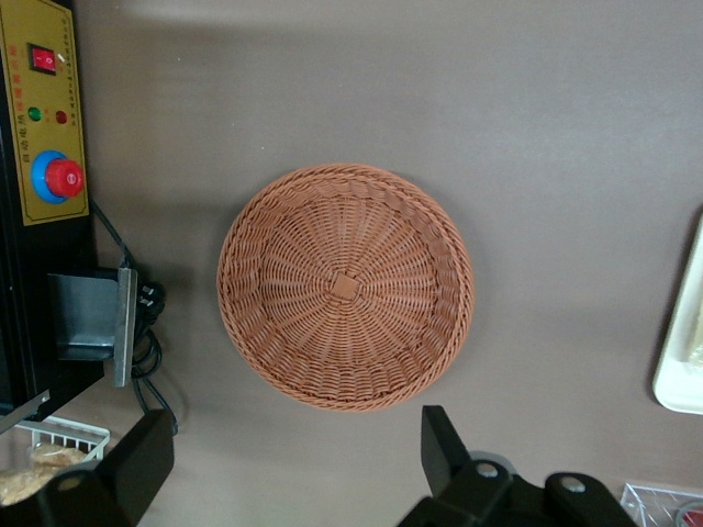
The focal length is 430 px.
[request] How far off is the spot at pixel <489, 488> from the tray at <683, 351> in cm? Digits only.
[reply] 54.8
[request] Which one is farther, camera-wise: the tray at <683, 351> or the spot at pixel <489, 488>?
[reply] tray at <683, 351>
[request] Need depth of the spot at pixel <169, 435> from the camera. (Unit: cm) Digits only.
[reply] 14.1
